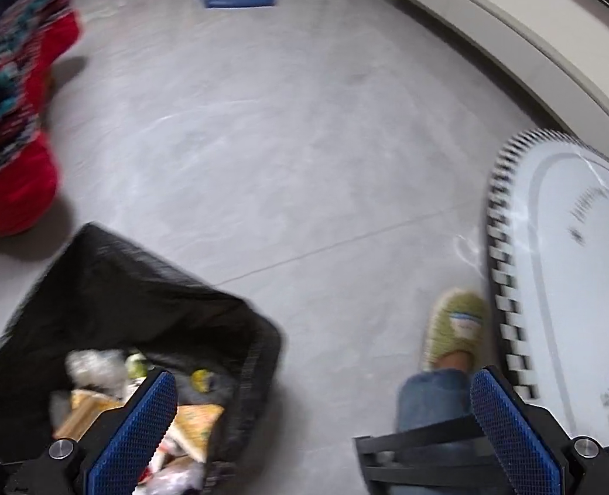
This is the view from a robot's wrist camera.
Query: Which is closer: the spot at pixel x=435, y=162, the spot at pixel x=389, y=286?
Result: Of the spot at pixel x=435, y=162 and the spot at pixel x=389, y=286, the camera is closer to the spot at pixel x=389, y=286.
Query: Camera-to-spot at pixel x=571, y=450 range? Roughly is fine.
Result: The spot at pixel x=571, y=450 has a depth from the camera of 6 cm.
Query: From this vantage point, how far off is the spot at pixel x=307, y=293? Roughly is fine.
Result: The distance from the camera to the spot at pixel x=307, y=293 is 69 cm.
Query: Depth estimate for the spot at pixel x=446, y=399, please. Roughly is fine.
Result: The distance between the lens and the spot at pixel x=446, y=399 is 49 cm.
Query: From this vantage point, how far off is the spot at pixel x=306, y=85? Roughly is fine.
Result: The photo places the spot at pixel x=306, y=85 at a depth of 110 cm.
